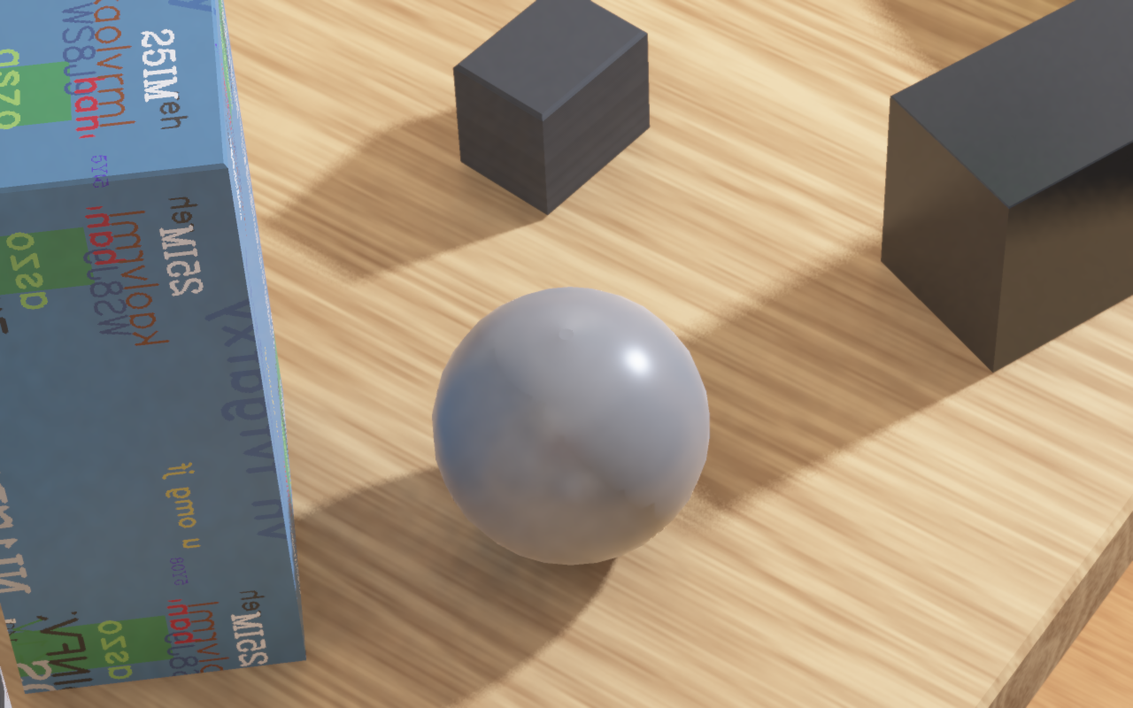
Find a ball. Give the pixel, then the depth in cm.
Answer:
(571, 426), 77.3 cm

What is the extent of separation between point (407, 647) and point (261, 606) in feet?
0.13

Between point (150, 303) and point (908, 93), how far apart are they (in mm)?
224

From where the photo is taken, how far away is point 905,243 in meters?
0.86

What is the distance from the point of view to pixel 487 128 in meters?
0.89

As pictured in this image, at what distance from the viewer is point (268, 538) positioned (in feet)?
2.52

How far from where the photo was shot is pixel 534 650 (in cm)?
80.4

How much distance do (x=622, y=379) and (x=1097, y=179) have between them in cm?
13.5

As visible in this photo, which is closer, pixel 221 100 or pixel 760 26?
pixel 221 100

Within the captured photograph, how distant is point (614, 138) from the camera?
0.90 metres

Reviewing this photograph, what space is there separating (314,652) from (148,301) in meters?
0.14

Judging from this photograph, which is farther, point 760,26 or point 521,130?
point 760,26

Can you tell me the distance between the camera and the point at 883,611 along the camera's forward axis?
31.82 inches

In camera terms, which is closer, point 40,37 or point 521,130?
point 40,37

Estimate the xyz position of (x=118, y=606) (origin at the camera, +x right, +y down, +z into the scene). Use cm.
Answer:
(-10.4, 5.9, 77.9)

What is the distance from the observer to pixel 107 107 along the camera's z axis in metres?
0.69

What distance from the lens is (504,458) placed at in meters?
0.78

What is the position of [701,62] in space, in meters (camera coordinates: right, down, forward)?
(0.038, -0.081, 0.933)
